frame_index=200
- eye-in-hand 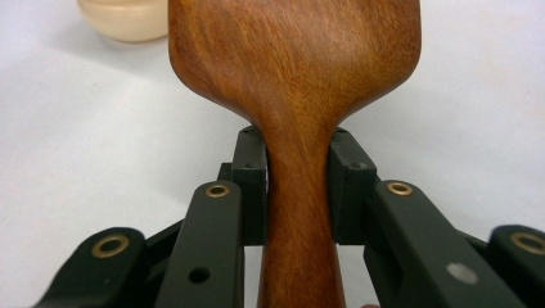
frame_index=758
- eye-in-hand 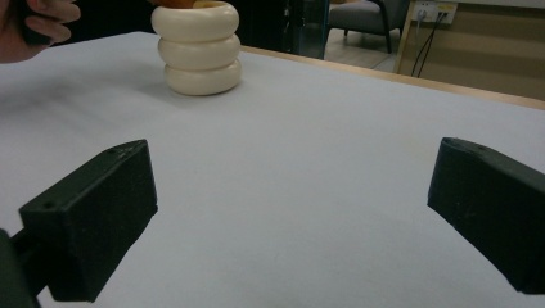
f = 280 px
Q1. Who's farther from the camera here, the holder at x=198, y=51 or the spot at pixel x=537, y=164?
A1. The holder at x=198, y=51

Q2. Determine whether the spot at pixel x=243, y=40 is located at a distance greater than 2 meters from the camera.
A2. No

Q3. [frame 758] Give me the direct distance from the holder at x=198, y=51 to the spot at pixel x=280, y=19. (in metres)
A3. 1.363 meters

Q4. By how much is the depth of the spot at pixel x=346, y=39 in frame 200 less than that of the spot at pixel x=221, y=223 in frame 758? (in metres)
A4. 0.109 meters

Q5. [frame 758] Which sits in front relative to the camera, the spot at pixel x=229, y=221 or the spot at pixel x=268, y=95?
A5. The spot at pixel x=229, y=221

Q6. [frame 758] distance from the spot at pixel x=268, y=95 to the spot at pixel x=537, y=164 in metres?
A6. 0.275 meters

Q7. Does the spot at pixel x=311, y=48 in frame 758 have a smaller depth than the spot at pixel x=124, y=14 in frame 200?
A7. No

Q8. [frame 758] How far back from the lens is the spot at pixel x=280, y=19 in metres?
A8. 1.527 meters

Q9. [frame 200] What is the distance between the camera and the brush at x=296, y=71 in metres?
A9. 0.077 meters

